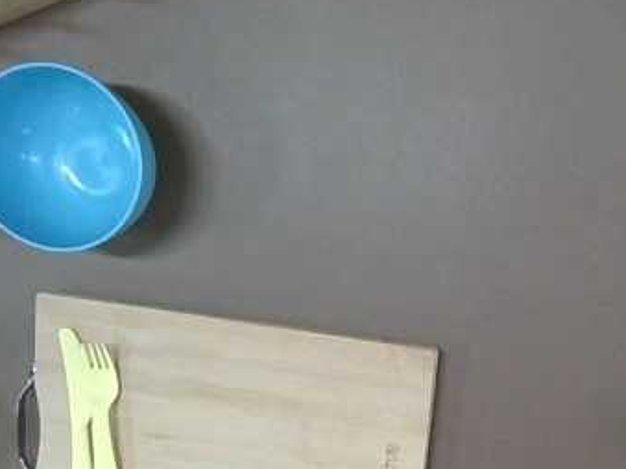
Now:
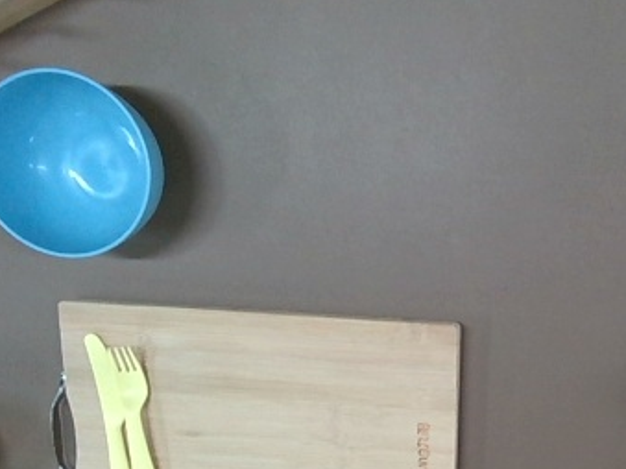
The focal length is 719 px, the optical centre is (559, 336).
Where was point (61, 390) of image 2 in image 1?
[30, 382]
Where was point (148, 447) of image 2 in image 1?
[113, 447]
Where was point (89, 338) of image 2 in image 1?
[64, 332]
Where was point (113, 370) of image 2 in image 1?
[85, 366]
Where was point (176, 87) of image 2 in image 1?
[176, 92]
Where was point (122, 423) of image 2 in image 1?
[89, 420]
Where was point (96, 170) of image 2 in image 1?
[89, 166]
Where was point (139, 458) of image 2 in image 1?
[102, 457]
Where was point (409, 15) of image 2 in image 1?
[413, 42]
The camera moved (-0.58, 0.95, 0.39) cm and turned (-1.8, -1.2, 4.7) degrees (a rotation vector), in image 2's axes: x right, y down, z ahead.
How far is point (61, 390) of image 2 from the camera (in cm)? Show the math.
In image 1: (30, 382)
Lens distortion: too large to triangulate
Depth by eye ≈ 60.4 cm
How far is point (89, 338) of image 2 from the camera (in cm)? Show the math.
In image 1: (64, 332)
Lens distortion: too large to triangulate
Depth by eye ≈ 58.3 cm
